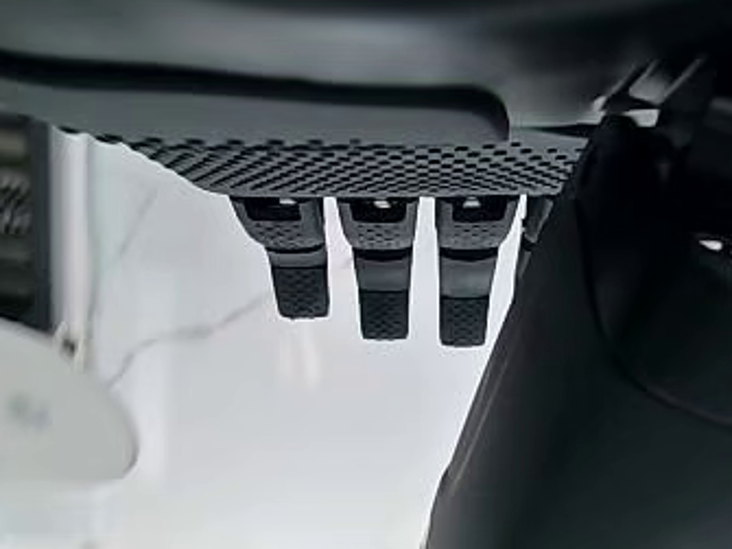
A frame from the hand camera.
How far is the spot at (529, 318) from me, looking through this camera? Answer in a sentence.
The spot at (529, 318) sits 6.4 centimetres from the camera.

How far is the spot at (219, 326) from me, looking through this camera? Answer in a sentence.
The spot at (219, 326) sits 79.1 centimetres from the camera.

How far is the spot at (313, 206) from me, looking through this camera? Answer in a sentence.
The spot at (313, 206) sits 14.3 centimetres from the camera.

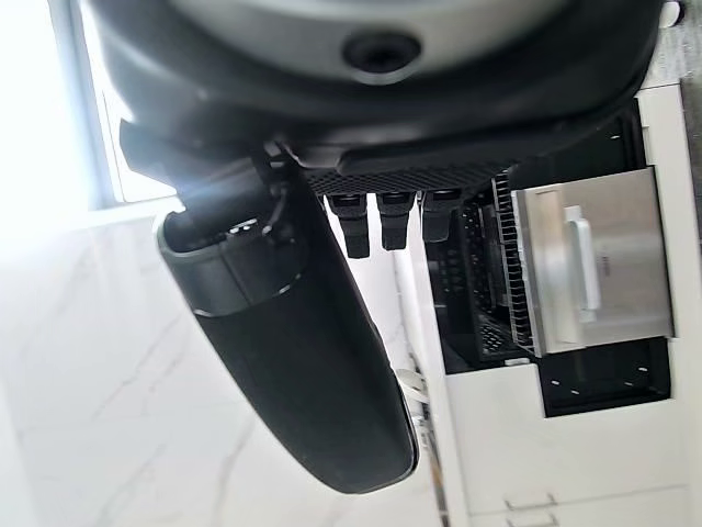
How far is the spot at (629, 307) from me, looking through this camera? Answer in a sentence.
The spot at (629, 307) sits 56.8 centimetres from the camera.

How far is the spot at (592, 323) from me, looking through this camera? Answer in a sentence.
The spot at (592, 323) sits 57.5 centimetres from the camera.

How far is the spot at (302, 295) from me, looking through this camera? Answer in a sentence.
The spot at (302, 295) sits 6.1 centimetres from the camera.

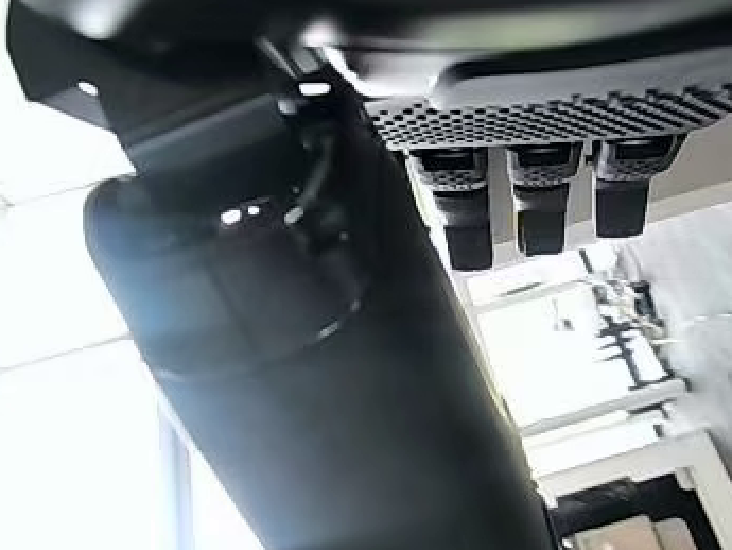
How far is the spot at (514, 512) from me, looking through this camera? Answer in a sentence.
The spot at (514, 512) sits 7.1 centimetres from the camera.

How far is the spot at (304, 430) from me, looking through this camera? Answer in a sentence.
The spot at (304, 430) sits 6.6 centimetres from the camera.

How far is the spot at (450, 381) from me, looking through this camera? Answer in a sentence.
The spot at (450, 381) sits 6.7 centimetres from the camera.

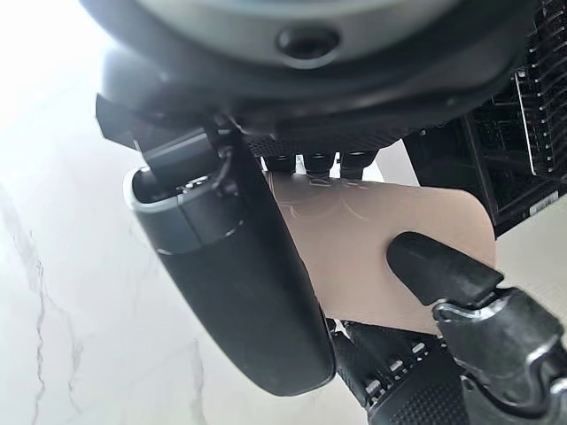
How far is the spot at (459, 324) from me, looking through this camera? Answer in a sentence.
The spot at (459, 324) sits 9.2 centimetres from the camera.

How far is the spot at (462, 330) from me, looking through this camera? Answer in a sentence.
The spot at (462, 330) sits 9.2 centimetres from the camera.

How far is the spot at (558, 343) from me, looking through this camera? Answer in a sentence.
The spot at (558, 343) sits 7.7 centimetres from the camera.

